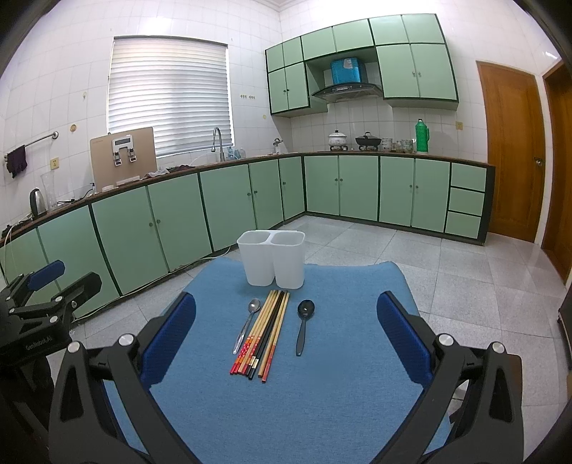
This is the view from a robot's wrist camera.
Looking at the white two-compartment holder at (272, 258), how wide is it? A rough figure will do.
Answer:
about 144 mm
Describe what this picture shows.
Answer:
A tiled kitchen with green cabinets is seen behind a blue surface holding spoons, coloured sticks and a white container, with black gripper parts in the foreground.
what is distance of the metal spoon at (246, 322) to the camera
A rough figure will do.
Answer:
about 411 mm
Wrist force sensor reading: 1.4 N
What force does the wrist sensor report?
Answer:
1.4 N
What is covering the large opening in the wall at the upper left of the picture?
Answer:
It is a white window blind with horizontal slats.
